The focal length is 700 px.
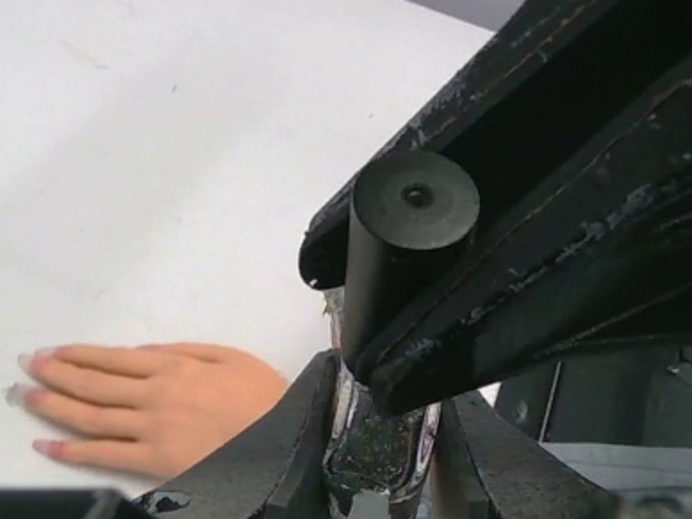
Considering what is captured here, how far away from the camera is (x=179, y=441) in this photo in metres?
0.377

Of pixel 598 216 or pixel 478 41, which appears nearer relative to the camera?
pixel 598 216

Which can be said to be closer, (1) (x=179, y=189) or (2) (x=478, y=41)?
(1) (x=179, y=189)

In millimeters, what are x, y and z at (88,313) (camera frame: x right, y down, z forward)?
(-166, 35, 461)

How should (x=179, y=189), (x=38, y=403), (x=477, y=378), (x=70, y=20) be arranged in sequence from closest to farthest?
(x=477, y=378), (x=38, y=403), (x=179, y=189), (x=70, y=20)

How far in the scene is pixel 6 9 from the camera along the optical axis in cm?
67.2

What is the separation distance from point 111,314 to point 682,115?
441mm

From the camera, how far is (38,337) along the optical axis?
0.444 meters

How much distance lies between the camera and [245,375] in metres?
0.407

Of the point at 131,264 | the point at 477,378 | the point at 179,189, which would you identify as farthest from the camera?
the point at 179,189

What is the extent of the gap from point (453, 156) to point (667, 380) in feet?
1.507

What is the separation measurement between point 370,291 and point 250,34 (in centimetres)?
66.3

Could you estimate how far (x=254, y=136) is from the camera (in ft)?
1.964

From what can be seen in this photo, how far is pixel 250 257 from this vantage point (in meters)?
0.510

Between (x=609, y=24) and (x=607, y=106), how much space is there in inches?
0.42

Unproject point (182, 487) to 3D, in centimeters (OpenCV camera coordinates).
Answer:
(-1.9, 2.6, 8.0)

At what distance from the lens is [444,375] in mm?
88

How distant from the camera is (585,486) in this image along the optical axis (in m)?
0.080

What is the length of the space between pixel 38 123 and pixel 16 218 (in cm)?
10.5

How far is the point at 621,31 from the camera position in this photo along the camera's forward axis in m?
0.074

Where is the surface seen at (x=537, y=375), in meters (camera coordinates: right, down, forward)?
(0.132, 0.080, 0.473)

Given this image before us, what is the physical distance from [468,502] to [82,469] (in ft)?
1.193

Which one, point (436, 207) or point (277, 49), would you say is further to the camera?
point (277, 49)
